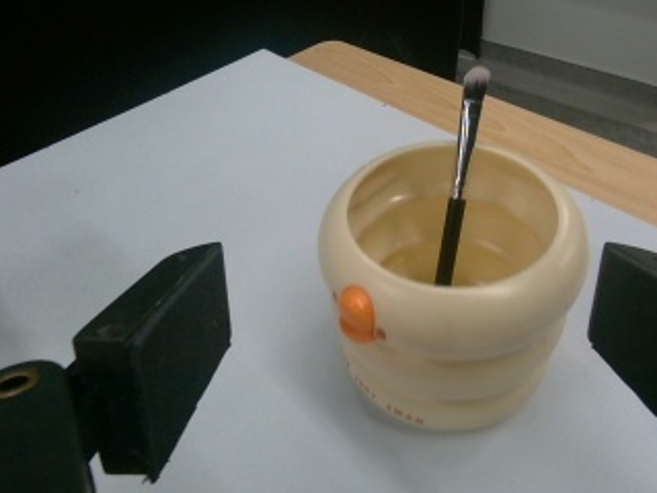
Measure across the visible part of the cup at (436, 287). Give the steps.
Real size ≈ 12.4 cm
Endpoints: (384, 411), (496, 149)
Size in pixels = √((496 − 384)² + (411 − 149)²) = 285 px
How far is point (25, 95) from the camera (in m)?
0.634
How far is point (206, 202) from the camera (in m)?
0.337
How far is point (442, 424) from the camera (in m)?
0.190
